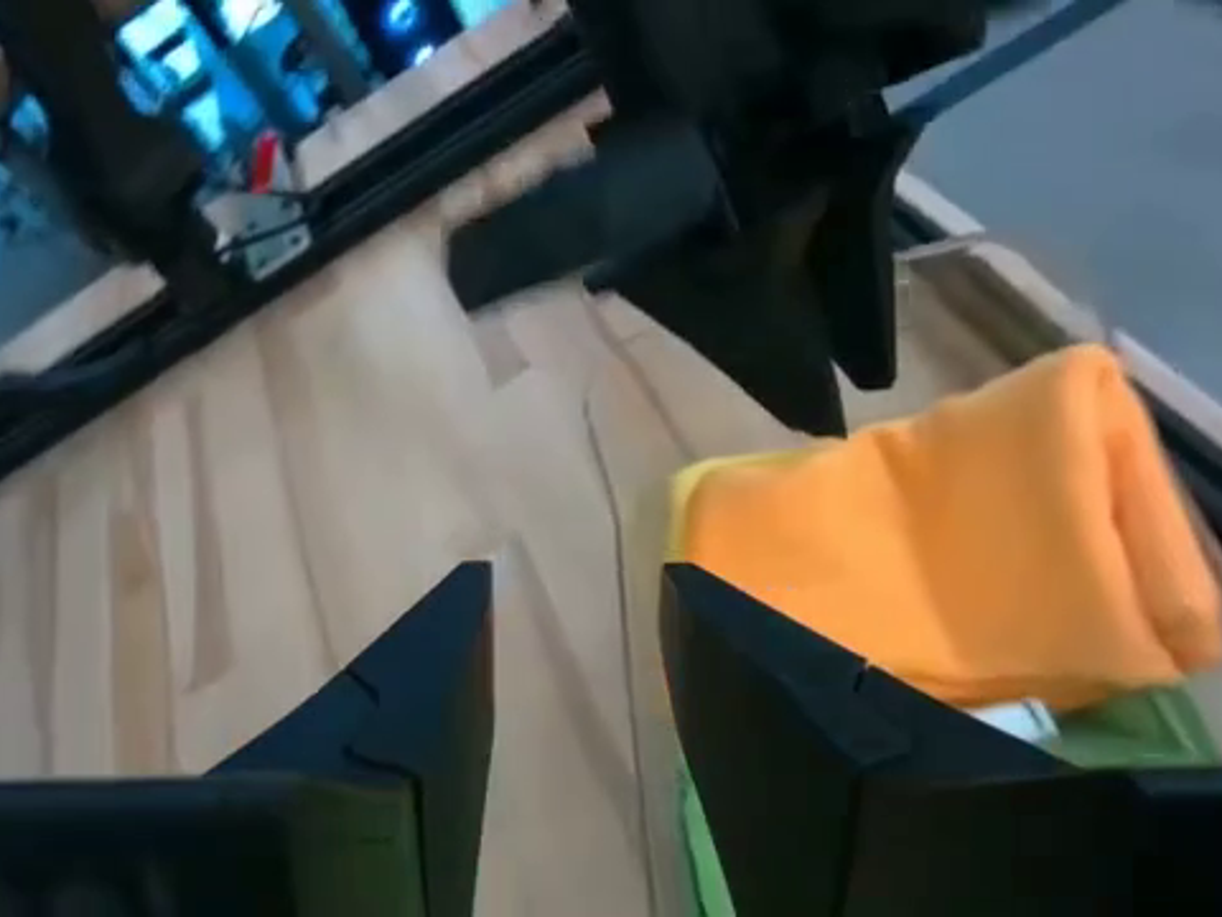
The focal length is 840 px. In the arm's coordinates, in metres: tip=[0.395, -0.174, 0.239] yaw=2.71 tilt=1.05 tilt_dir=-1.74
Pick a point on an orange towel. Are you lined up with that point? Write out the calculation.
Orange towel: pixel (971, 538)
Going straight down, the gripper lands at: (838, 894)
Offset right in the picture ≈ 0.069 m
Offset up in the picture ≈ 0.089 m
Picture right, in the arm's axes = (cos(yaw), sin(yaw)) = (cos(2.71), sin(2.71)) = (-0.908, 0.418)
Picture up, in the arm's axes = (-sin(yaw), cos(yaw)) = (-0.418, -0.908)
Move = offset right · picture right + offset up · picture up = 0.069 · (-0.908, 0.418) + 0.089 · (-0.418, -0.908) = (-0.100, -0.052) m
Goal = tip + move = (0.395, -0.174) + (-0.100, -0.052) = (0.295, -0.226) m
Distance to move = √((-0.100)² + (-0.052)²) = 0.113 m
Lined up (within 0.02 m)? 0.113 ≥ 0.02, so no
